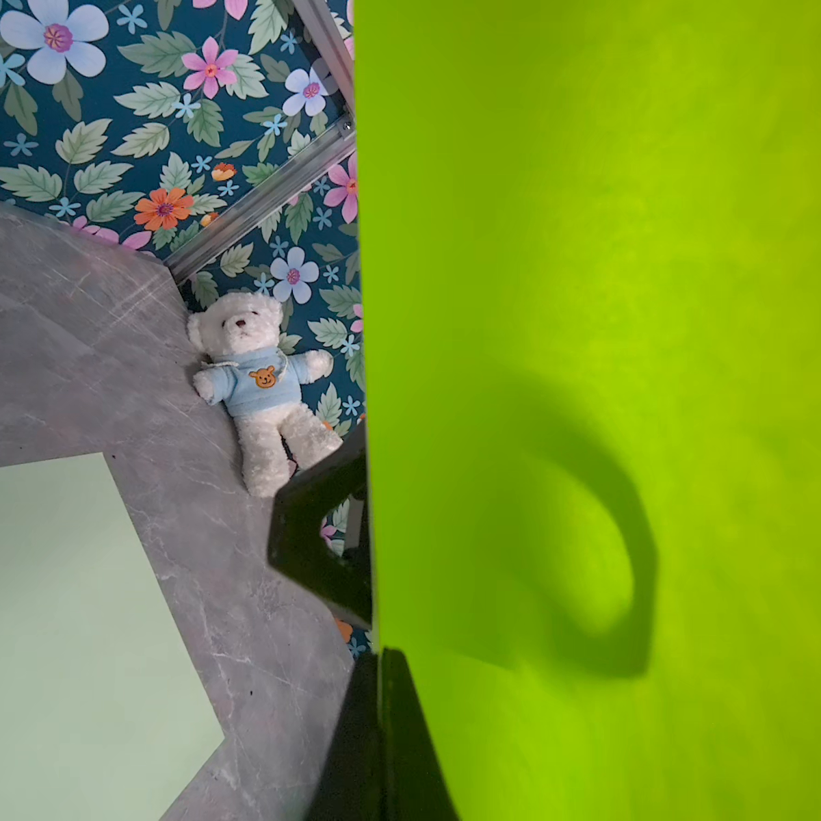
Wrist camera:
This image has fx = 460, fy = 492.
I need to know whether the pale green sheet @ 42,691 is less than 0.2 meters from the hand's fingertips.

no

